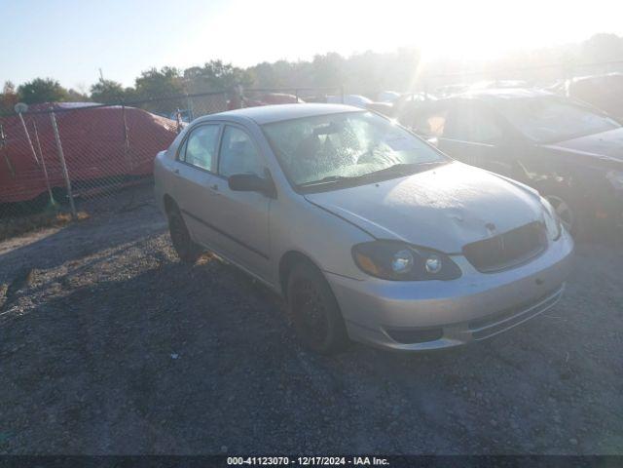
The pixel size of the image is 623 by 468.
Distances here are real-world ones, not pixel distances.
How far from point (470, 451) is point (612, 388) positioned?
3.43 ft

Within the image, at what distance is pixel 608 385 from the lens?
9.53ft

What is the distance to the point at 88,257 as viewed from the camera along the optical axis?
6277 millimetres

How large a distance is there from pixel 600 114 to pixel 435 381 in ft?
15.6

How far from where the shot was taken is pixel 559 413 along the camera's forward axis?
272 centimetres

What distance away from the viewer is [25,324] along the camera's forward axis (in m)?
4.48

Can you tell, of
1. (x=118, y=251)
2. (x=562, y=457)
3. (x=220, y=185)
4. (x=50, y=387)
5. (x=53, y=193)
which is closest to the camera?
(x=562, y=457)

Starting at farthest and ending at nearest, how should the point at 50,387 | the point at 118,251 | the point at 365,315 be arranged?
1. the point at 118,251
2. the point at 50,387
3. the point at 365,315

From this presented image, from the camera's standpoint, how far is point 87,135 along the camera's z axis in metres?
9.69

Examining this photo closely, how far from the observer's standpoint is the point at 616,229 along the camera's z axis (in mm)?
4832

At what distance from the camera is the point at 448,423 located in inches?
108

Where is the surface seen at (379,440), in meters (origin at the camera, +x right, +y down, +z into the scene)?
(0.37, 1.11, 2.65)

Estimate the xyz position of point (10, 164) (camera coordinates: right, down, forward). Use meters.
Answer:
(-5.30, -1.22, 8.62)

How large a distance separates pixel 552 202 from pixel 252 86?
138ft

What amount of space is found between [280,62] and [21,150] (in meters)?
61.6

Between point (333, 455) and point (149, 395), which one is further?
point (149, 395)

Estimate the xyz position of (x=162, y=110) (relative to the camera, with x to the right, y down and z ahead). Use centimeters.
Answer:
(-697, -574, 2286)

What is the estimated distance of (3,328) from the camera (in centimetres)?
445

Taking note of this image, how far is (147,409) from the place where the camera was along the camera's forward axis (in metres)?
3.11

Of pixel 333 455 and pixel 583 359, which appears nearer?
pixel 333 455

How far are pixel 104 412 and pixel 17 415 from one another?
58 centimetres

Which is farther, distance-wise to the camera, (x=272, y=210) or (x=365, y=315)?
(x=272, y=210)

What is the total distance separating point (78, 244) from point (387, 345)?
5567 millimetres
